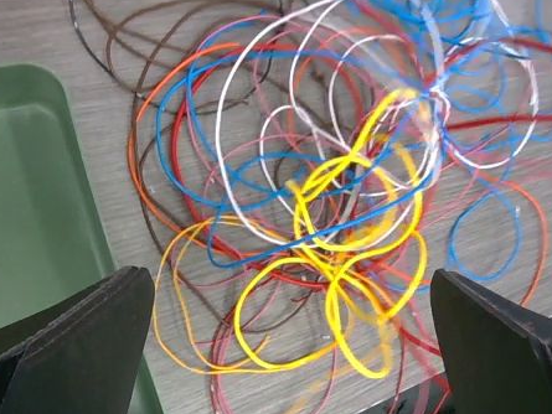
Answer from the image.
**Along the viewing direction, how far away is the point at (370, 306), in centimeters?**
32.2 centimeters

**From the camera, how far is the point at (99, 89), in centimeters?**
26.4 centimeters

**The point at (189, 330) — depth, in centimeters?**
27.6 centimeters

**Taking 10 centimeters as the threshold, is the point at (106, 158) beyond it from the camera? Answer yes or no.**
yes

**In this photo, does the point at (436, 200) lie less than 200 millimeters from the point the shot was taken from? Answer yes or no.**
no

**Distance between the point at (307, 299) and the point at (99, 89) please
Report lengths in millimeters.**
169 millimeters

